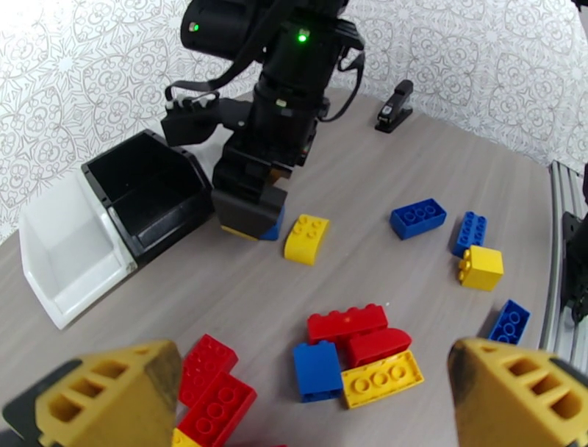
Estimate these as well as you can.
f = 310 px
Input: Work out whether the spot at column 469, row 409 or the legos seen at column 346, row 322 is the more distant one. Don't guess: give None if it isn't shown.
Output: The legos seen at column 346, row 322 is the more distant one.
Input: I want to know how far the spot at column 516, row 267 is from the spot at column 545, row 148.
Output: Estimated: 16 in.
